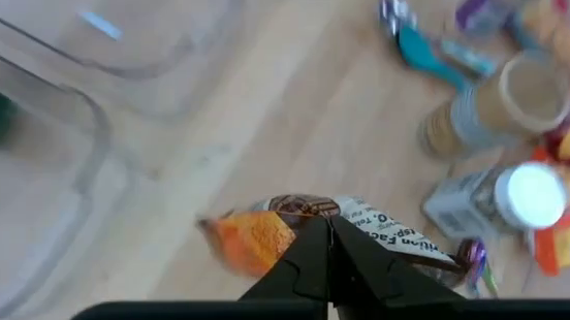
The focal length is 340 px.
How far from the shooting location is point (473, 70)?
374 mm

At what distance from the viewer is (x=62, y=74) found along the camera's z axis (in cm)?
29.5

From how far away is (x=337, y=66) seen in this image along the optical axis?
34.6 cm

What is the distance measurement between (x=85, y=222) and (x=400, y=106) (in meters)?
0.311

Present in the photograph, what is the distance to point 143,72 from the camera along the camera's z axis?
1.013 feet

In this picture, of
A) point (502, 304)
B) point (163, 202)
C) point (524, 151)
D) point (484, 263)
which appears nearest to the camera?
point (502, 304)

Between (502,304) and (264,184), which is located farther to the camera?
(264,184)

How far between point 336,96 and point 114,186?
0.722 feet

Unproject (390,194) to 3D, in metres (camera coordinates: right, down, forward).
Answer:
(0.104, 0.034, 0.324)

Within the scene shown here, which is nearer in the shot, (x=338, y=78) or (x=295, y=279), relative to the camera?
(x=295, y=279)

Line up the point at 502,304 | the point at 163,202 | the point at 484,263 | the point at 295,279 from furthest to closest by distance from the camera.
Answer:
1. the point at 484,263
2. the point at 163,202
3. the point at 295,279
4. the point at 502,304

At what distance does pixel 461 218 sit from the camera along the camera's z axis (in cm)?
27.4

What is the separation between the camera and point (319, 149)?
32.2cm

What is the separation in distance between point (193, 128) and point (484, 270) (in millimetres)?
313

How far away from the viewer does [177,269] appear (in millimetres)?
276

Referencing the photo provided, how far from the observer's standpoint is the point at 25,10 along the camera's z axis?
302 mm

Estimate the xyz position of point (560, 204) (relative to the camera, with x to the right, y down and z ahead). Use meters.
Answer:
(0.194, 0.032, 0.228)

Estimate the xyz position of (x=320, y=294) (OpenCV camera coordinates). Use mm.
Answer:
(6, 24, 59)

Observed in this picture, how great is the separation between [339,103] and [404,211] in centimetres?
12.4

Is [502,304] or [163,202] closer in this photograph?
[502,304]

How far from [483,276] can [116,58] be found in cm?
40.6

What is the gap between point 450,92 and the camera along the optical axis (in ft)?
1.194

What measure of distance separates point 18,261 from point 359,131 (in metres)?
0.309
